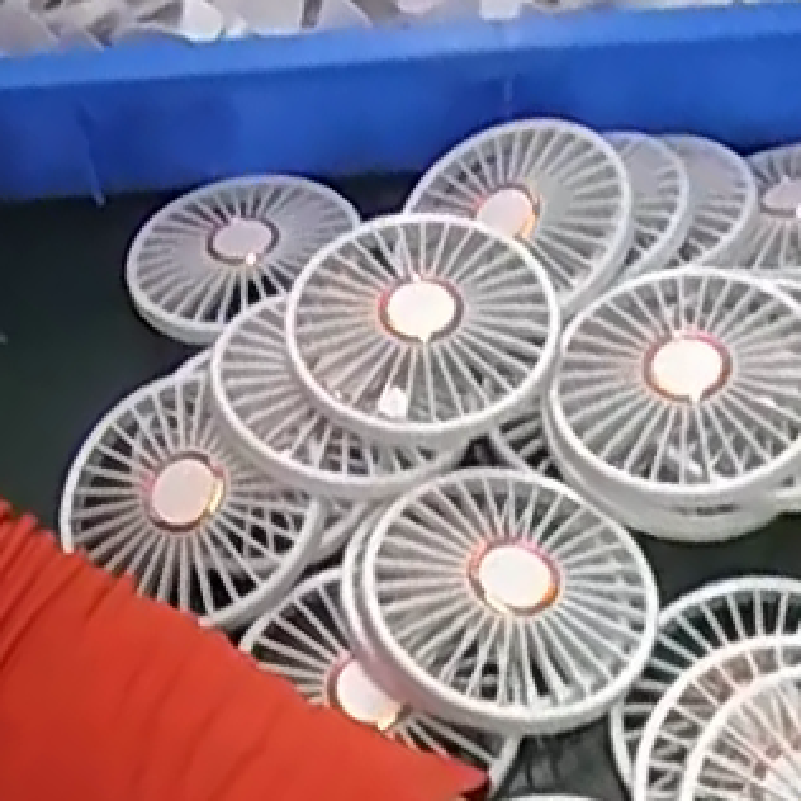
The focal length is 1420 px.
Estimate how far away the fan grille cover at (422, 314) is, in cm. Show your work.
Edge pixels: (284, 325), (562, 325)
Actual size ≈ 9.2 cm
Apparent size = 562 − 284 = 278 px
Depth = focal length × actual size / apparent size = 1420 × 9.2 / 278 = 47.0 cm
